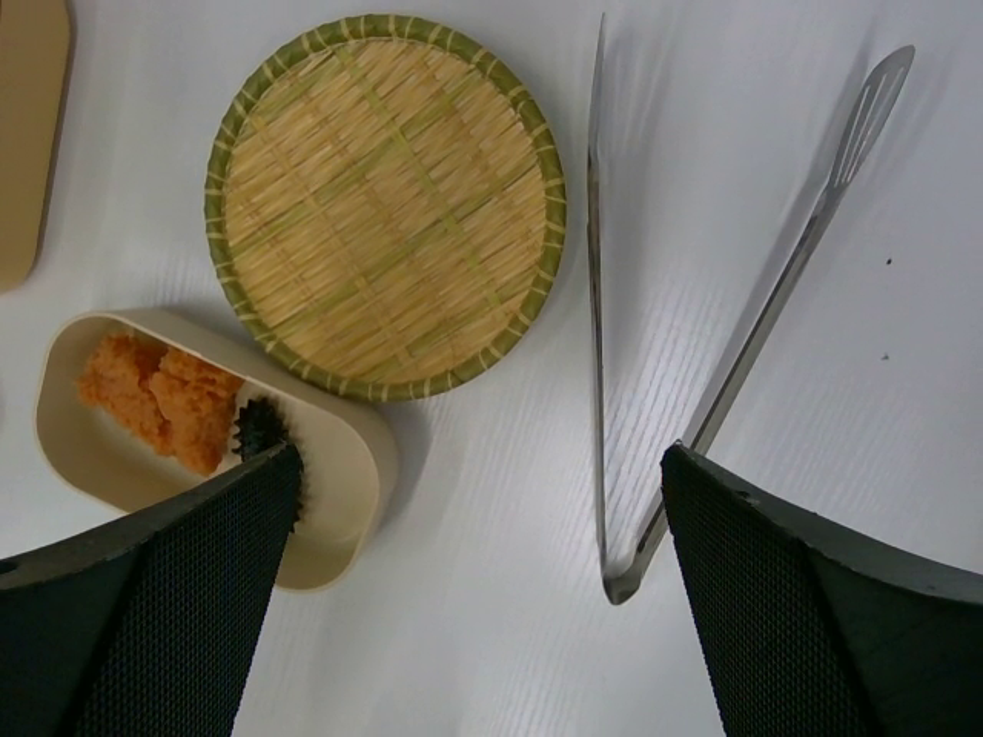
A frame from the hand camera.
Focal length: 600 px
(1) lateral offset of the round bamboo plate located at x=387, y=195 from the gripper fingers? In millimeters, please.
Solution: left by 47 millimeters
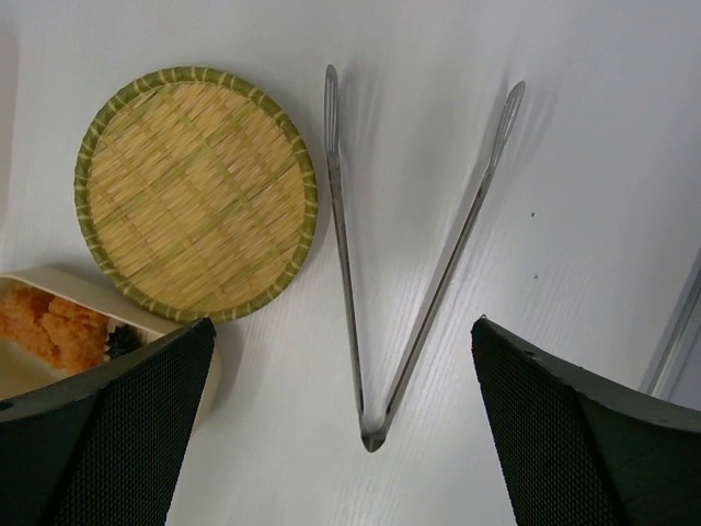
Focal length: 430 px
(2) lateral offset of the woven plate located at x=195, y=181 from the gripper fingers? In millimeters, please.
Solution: left by 108 millimeters
